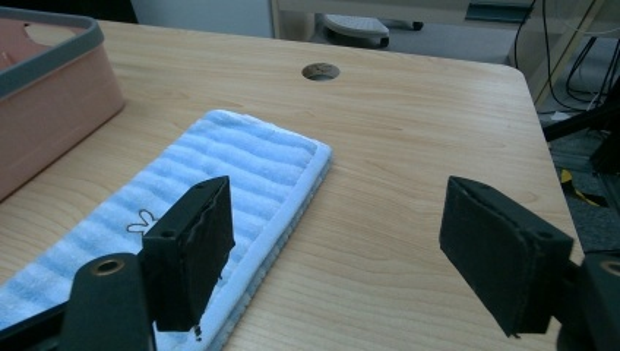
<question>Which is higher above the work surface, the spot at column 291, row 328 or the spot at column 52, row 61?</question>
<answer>The spot at column 52, row 61.</answer>
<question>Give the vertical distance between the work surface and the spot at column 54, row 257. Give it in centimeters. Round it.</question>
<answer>About 2 centimeters.</answer>
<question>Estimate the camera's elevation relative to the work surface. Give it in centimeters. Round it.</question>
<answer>About 19 centimeters.</answer>
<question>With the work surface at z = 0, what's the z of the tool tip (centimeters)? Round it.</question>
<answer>About 11 centimeters.</answer>
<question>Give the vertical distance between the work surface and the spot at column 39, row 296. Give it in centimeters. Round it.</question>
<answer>About 2 centimeters.</answer>
